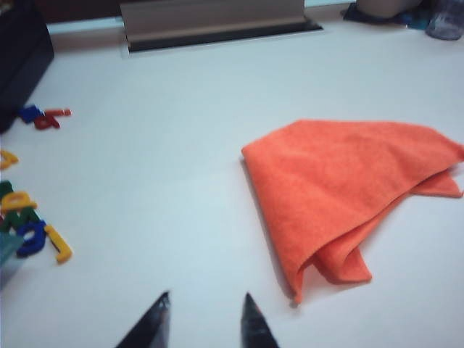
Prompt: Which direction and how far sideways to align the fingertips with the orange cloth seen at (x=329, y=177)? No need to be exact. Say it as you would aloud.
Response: nine centimetres right

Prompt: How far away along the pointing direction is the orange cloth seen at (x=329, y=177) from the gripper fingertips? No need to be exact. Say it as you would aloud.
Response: twenty centimetres

